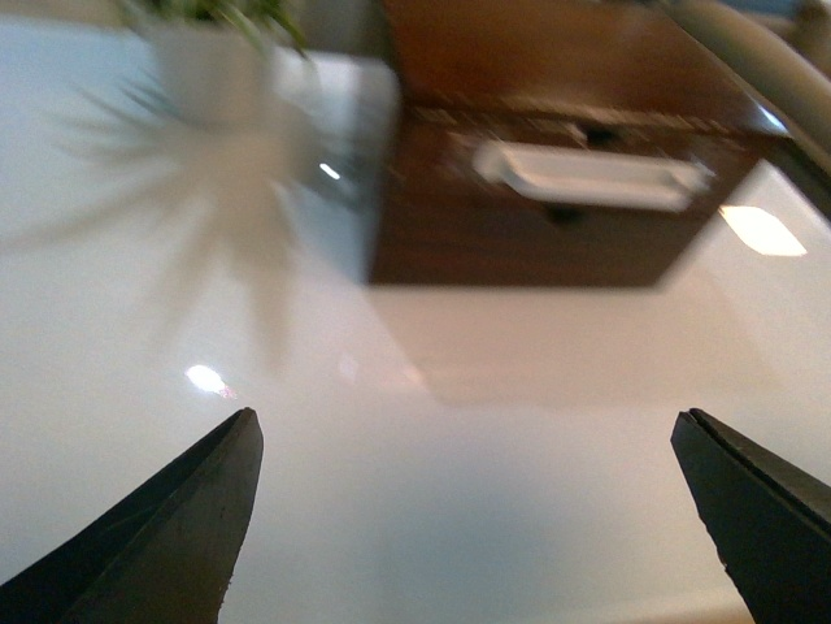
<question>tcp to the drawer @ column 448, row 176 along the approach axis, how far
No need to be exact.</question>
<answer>Moving straight along its axis, the tool tip reaches the level of the drawer @ column 448, row 176 after 0.31 m.</answer>
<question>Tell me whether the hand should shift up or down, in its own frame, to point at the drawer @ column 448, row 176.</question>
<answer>In the end effector's frame, pointing straight at the drawer @ column 448, row 176 requires the gripper to move down.</answer>
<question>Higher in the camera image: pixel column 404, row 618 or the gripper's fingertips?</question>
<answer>In the camera image, the gripper's fingertips appear higher than pixel column 404, row 618.</answer>
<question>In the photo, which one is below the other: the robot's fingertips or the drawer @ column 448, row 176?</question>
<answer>In the photo, the robot's fingertips are below the drawer @ column 448, row 176.</answer>
